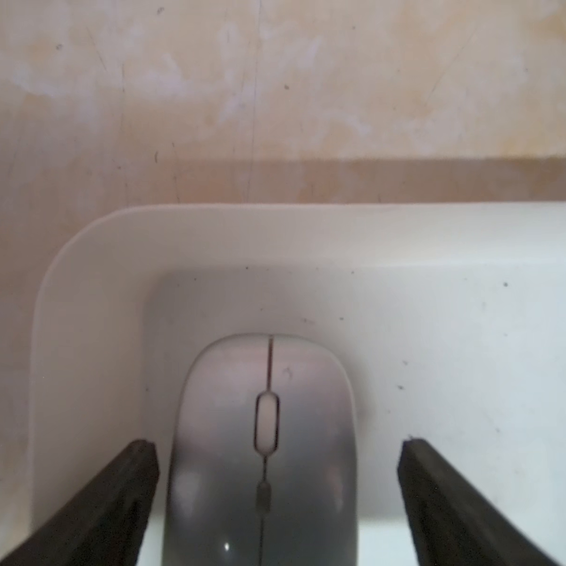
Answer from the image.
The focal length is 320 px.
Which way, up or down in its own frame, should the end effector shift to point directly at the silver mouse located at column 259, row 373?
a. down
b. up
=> b
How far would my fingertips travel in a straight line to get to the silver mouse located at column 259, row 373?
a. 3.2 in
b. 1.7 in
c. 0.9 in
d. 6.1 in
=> c
